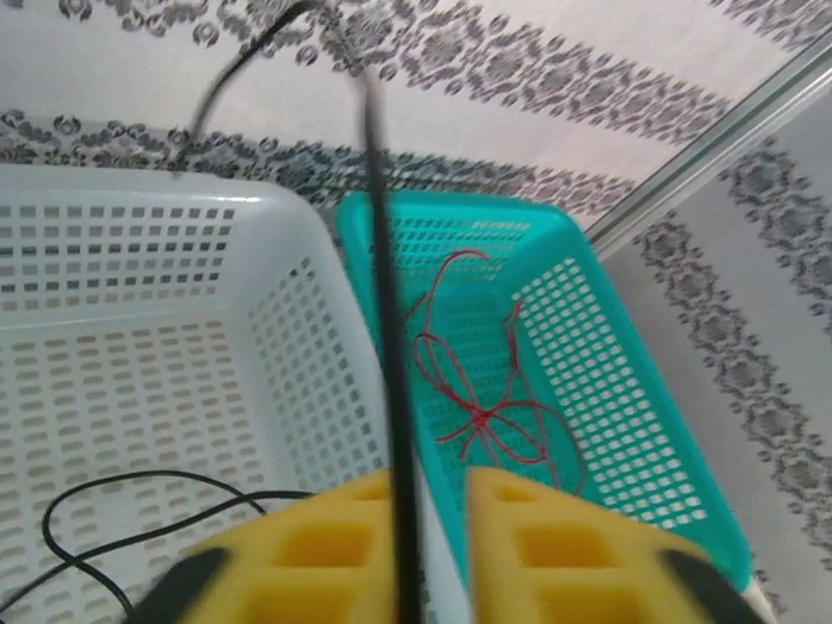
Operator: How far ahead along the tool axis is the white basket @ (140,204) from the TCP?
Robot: Roughly 227 millimetres.
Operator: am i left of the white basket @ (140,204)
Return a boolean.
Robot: False
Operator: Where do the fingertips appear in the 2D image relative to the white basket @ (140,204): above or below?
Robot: Below.
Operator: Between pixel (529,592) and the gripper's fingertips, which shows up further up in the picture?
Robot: The gripper's fingertips.
